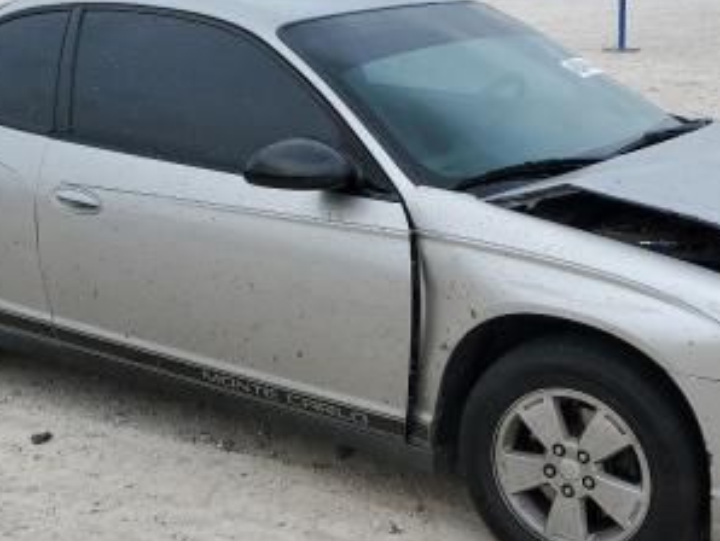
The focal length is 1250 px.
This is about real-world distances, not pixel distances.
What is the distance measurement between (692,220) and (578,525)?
0.89 m

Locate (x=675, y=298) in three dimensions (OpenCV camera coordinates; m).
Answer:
(0.80, 0.07, 3.13)

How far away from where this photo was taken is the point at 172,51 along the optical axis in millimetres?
4208

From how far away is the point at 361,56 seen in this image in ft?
13.0

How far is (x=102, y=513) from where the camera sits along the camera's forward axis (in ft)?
13.2

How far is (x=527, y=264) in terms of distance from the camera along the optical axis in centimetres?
336

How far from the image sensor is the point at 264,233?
383cm

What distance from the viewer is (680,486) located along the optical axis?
3.18 meters

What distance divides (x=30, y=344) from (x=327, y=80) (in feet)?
5.31

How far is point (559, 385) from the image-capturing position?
3330 mm

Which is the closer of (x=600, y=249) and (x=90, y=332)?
(x=600, y=249)

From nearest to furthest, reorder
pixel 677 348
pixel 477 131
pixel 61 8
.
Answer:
pixel 677 348 → pixel 477 131 → pixel 61 8

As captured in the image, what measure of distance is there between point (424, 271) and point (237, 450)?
126cm

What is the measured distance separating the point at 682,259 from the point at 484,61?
1288 mm

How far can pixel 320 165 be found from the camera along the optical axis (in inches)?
141

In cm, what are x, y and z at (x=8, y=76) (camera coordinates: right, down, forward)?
(-127, -71, 466)

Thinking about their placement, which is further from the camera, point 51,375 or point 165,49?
point 51,375

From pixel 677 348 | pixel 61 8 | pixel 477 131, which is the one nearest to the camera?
pixel 677 348

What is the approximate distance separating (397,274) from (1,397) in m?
2.11

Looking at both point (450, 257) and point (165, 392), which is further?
point (165, 392)

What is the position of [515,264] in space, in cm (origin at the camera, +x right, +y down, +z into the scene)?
(42, -2, 338)

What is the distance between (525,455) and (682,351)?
602 millimetres

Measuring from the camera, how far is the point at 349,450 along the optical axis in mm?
4454
